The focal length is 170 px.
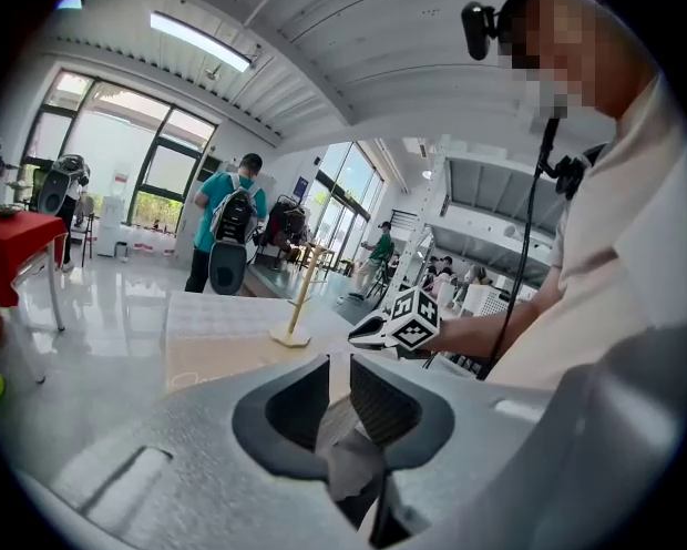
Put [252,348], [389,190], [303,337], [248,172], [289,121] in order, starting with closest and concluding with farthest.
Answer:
[252,348] → [303,337] → [248,172] → [289,121] → [389,190]

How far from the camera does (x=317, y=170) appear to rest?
3.833 meters

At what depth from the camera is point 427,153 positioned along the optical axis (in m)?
4.196

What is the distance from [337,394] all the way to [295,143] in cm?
355.1

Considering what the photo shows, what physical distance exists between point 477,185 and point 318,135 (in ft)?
7.978

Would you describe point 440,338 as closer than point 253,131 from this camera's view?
Yes

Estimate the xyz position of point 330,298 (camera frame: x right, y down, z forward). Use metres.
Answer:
(-0.227, 0.424, 2.945)

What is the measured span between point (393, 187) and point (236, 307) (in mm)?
6820

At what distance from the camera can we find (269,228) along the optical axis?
316.6cm

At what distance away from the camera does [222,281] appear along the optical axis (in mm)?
1244

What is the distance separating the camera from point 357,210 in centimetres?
556.8

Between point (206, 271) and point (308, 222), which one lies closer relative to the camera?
point (206, 271)

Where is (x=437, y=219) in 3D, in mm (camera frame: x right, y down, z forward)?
(460, -276, 740)

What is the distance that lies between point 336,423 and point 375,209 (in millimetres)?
6223

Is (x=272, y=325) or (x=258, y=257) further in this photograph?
(x=258, y=257)

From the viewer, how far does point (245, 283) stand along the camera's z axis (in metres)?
2.301

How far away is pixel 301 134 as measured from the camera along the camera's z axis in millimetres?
2407

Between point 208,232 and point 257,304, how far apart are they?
3.070ft

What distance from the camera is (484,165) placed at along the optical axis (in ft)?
2.190

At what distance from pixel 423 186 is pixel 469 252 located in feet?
19.877

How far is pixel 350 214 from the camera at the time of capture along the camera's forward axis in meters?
5.483

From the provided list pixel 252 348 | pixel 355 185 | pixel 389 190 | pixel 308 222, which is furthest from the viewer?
pixel 389 190

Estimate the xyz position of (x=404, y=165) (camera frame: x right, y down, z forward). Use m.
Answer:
(2.334, -4.153, 5.498)
